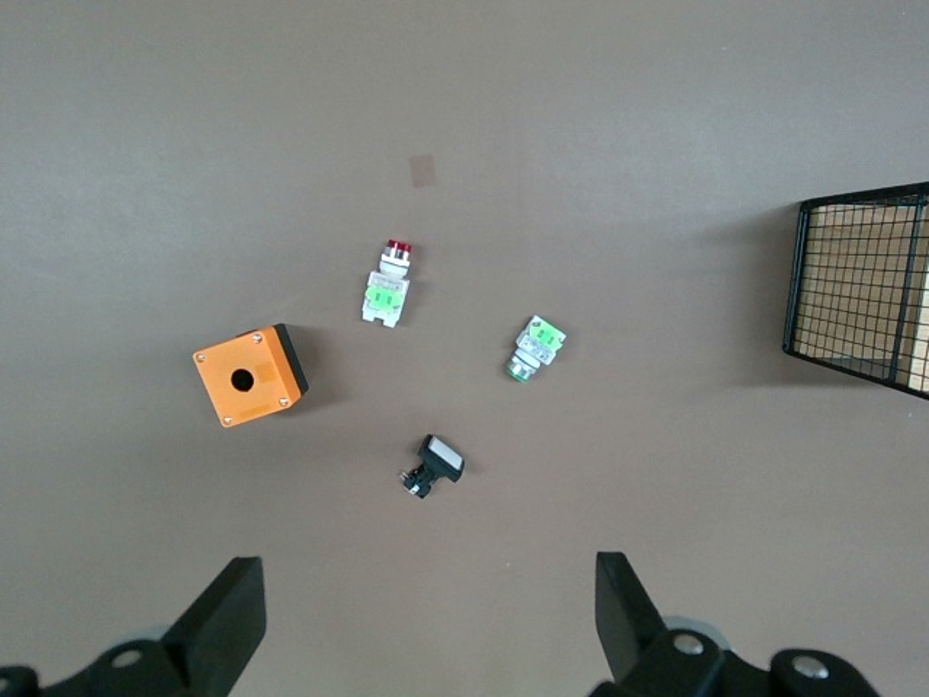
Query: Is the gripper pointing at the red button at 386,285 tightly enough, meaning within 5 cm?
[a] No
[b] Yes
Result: a
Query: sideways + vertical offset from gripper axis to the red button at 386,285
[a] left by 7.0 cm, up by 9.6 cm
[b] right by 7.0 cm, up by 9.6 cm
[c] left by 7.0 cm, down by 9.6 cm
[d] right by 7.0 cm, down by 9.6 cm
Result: a
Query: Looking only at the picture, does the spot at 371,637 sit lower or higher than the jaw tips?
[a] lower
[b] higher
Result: a
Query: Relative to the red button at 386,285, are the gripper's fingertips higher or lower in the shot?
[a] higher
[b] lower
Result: b
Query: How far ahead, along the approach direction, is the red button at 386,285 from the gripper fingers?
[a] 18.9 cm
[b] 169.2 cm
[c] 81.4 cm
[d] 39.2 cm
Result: d
